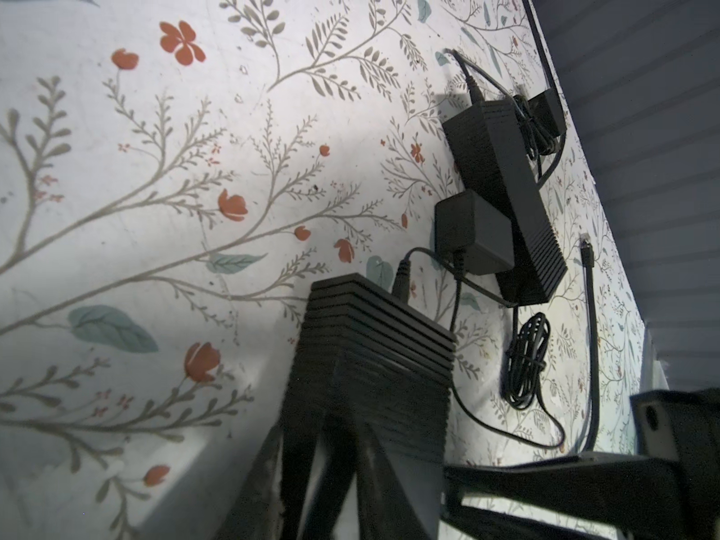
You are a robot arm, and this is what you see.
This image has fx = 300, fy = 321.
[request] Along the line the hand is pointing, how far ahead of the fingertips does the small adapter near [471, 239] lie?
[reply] 99 millimeters
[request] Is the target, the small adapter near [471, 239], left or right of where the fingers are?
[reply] Right
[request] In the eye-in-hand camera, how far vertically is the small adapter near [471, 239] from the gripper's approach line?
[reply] 25 millimeters up
